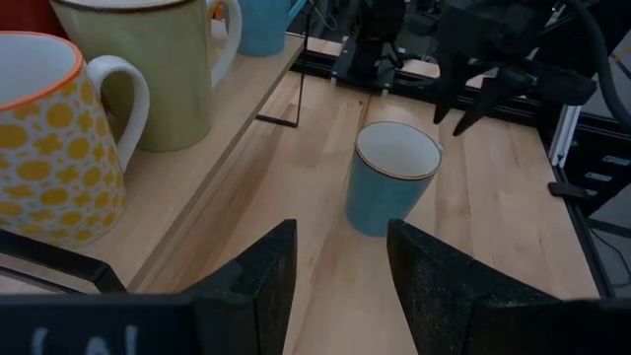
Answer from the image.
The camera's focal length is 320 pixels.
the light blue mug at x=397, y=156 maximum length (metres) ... 0.143
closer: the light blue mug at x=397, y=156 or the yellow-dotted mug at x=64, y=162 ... yellow-dotted mug
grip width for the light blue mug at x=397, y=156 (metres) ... 0.082
